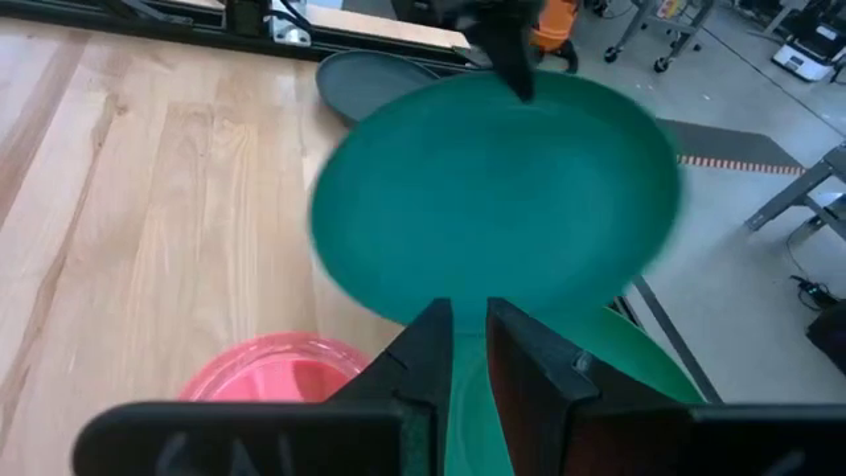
the green plate @ 492,196 left-right offset	Right 4 centimeters
fingertips to the green plate @ 492,196 along approach axis	22 centimeters
